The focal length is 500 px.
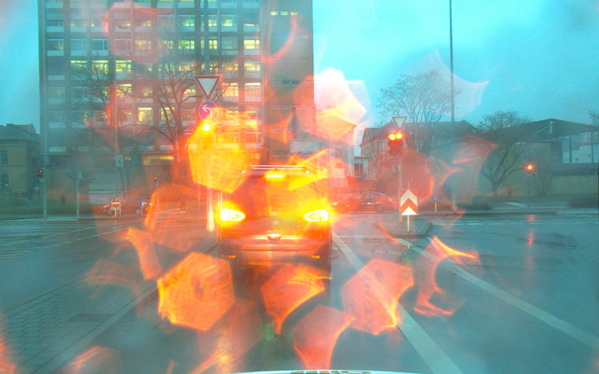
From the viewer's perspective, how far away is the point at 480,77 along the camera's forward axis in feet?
57.2

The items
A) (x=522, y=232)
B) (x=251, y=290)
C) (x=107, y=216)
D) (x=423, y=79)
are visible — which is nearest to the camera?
(x=251, y=290)

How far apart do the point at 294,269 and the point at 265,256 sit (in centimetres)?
47

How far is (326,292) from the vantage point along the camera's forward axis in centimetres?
741

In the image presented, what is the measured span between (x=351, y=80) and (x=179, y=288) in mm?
12570

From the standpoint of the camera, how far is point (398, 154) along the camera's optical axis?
15.4 metres

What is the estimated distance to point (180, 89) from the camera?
15.1 meters

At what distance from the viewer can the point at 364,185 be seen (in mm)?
15520

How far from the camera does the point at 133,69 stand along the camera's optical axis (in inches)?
579

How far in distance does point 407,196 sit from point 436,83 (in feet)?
16.0

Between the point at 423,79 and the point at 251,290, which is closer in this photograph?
the point at 251,290

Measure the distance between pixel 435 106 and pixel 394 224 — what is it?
11.8ft

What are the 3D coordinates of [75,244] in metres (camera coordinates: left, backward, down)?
(13.68, -30.03, 3.43)

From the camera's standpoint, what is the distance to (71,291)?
6676 millimetres

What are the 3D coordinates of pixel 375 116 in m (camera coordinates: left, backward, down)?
(-2.59, -18.45, -2.36)

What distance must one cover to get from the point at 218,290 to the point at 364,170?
897 centimetres

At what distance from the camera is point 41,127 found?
78910 millimetres

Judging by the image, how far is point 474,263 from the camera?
14.7 meters

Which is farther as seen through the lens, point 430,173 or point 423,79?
point 423,79

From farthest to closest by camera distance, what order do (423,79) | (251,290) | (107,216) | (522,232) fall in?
(107,216) → (423,79) → (522,232) → (251,290)

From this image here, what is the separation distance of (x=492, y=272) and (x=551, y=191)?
161ft

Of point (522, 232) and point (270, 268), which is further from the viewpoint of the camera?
point (522, 232)

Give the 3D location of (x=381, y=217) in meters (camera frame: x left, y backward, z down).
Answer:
(-2.34, -15.41, 0.97)
